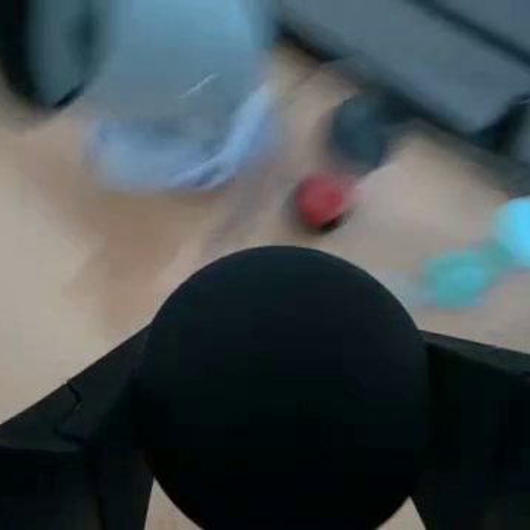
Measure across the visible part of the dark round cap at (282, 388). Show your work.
Physical size ~ 4.6 cm
Endpoints: (134, 388), (426, 388)
Apparent size = 426 - 134 = 292 px
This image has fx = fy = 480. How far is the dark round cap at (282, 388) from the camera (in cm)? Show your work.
Distance from the camera = focal length * physical size / apparent size = 480 * 4.6 / 292 = 7.6 cm
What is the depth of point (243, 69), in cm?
30.5
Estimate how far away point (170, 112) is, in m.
0.27
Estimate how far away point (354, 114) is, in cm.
28.4
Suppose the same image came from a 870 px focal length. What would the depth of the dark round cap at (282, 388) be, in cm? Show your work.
Distance from the camera = focal length * physical size / apparent size = 870 * 4.6 / 292 = 13.7 cm
